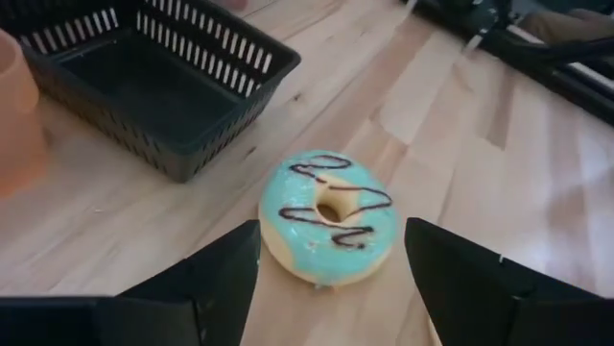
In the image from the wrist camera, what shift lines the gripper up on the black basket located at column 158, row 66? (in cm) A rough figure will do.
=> left 12 centimetres, up 5 centimetres
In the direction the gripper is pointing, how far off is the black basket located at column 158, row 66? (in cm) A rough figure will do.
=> 15 centimetres
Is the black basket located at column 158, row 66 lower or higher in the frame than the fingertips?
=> higher
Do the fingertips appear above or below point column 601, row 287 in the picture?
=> above
